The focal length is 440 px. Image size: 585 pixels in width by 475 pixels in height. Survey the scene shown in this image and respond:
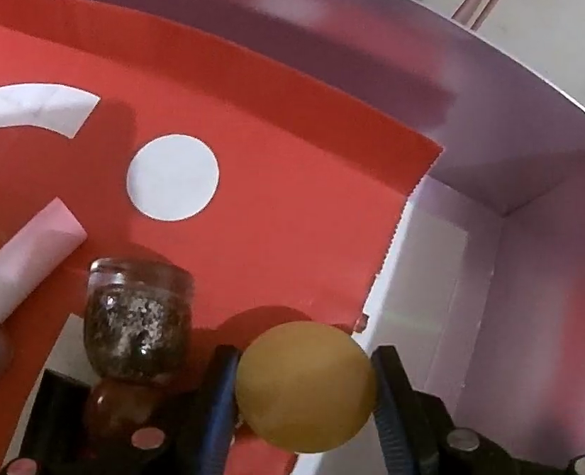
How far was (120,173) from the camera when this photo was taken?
0.464 ft

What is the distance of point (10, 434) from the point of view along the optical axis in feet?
0.352

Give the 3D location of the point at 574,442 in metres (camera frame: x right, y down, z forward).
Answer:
(0.067, 0.049, 0.080)

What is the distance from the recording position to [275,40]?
0.133 meters

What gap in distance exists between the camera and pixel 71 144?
14.2 centimetres

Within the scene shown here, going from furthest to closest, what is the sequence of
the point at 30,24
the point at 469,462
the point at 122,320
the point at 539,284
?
the point at 30,24, the point at 539,284, the point at 122,320, the point at 469,462

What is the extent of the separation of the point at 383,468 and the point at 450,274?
74 millimetres

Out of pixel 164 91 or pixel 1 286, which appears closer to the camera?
pixel 1 286

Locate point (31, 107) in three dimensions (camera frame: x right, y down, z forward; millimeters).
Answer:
(-102, -51, 143)

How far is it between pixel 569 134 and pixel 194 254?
0.126 metres

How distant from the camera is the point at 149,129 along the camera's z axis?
14.7 centimetres

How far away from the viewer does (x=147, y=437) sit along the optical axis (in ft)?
0.252

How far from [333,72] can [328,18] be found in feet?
0.069

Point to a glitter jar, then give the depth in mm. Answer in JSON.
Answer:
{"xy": [138, 320], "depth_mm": 103}

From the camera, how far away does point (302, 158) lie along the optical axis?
14.9 cm

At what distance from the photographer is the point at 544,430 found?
0.091 meters

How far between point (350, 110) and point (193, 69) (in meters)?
0.057

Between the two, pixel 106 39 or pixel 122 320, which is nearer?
pixel 122 320
